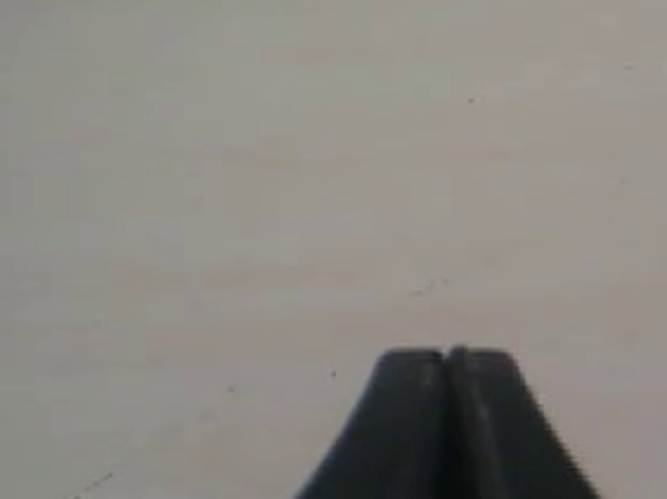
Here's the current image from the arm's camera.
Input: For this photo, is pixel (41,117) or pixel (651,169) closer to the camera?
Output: Pixel (651,169)
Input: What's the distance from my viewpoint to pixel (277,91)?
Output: 0.482 meters
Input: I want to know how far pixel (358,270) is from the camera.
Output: 0.394 meters
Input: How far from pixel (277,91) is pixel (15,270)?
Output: 0.130 meters
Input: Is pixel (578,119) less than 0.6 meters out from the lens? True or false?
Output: True
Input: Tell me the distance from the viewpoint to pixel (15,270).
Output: 0.414 meters
